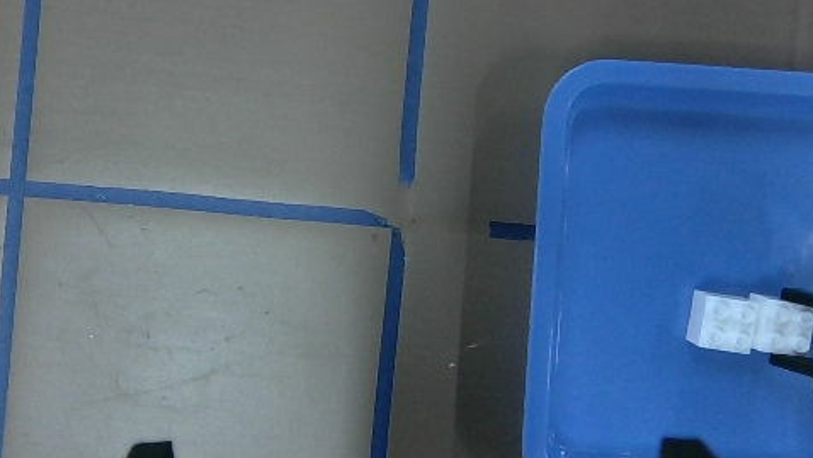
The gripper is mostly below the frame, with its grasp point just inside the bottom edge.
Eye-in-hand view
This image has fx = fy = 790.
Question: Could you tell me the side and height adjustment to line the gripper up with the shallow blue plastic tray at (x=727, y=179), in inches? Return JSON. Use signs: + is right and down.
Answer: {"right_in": 8.5, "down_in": -0.4}

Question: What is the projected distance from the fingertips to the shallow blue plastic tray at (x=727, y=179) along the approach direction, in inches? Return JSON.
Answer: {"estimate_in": 13.4}

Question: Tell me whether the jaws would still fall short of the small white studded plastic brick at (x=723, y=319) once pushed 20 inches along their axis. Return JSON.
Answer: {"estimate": false}

